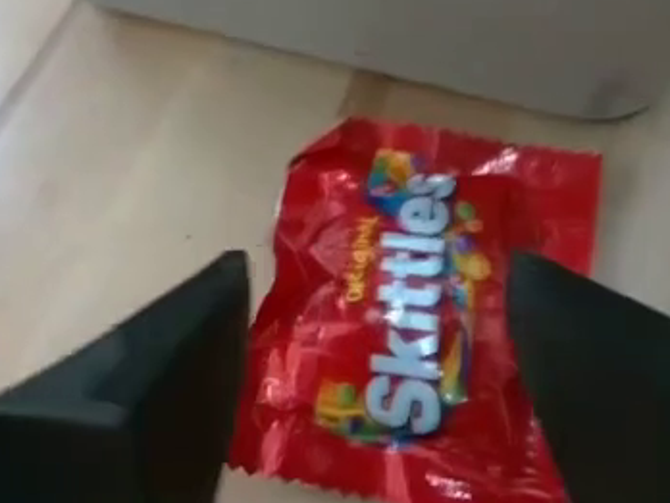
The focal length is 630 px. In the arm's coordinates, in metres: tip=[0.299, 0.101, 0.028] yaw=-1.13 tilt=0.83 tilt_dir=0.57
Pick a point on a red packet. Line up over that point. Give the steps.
Red packet: pixel (424, 305)
Spot straight below the gripper: (387, 314)
Gap right in the image ≈ 0.008 m
Gap up in the image ≈ 0.002 m
Image right, in the arm's axes = (cos(yaw), sin(yaw)) = (cos(-1.13), sin(-1.13)) = (0.427, -0.904)
Image up, in the arm's axes = (-sin(yaw), cos(yaw)) = (0.904, 0.427)
Move = gap right · image right + gap up · image up = 0.008 · (0.427, -0.904) + 0.002 · (0.904, 0.427) = (0.005, -0.006) m
New position = tip + move = (0.299, 0.101) + (0.005, -0.006) = (0.304, 0.095) m
Length of the move = √(0.005² + (-0.006)²) = 0.008 m
Lined up before moving (within 0.02 m)? 0.008 < 0.02, so yes
